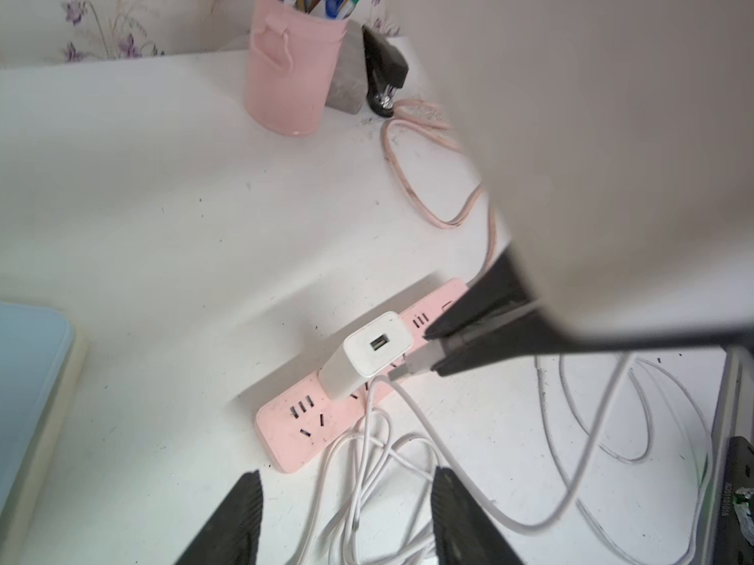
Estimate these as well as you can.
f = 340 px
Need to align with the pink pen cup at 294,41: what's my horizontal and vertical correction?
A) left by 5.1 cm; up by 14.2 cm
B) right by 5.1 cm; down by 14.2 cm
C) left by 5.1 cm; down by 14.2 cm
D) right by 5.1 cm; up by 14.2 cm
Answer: A) left by 5.1 cm; up by 14.2 cm
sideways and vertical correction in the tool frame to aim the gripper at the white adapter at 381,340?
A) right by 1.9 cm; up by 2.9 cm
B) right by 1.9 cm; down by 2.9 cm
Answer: B) right by 1.9 cm; down by 2.9 cm
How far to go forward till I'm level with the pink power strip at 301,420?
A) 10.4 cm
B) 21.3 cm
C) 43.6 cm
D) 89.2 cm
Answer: A) 10.4 cm
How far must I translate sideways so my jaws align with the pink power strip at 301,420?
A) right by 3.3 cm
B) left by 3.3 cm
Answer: B) left by 3.3 cm
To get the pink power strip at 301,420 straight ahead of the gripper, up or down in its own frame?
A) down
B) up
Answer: A) down
